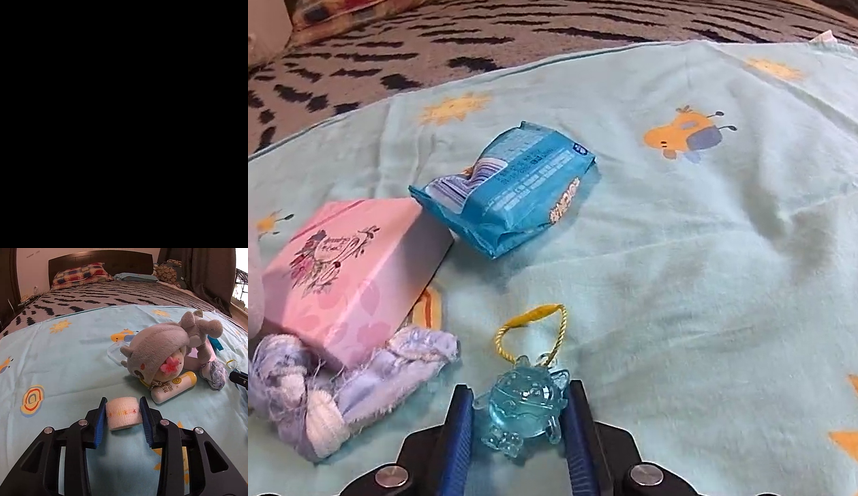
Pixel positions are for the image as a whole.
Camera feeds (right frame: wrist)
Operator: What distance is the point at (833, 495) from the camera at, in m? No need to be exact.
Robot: Approximately 0.07 metres
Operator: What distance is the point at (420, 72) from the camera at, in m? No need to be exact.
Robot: Approximately 0.43 metres
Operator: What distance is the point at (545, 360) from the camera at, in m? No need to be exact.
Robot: Approximately 0.12 metres
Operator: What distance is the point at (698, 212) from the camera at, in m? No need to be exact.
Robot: Approximately 0.17 metres
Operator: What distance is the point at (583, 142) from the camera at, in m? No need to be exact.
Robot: Approximately 0.23 metres
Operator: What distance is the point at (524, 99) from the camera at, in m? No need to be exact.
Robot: Approximately 0.30 metres
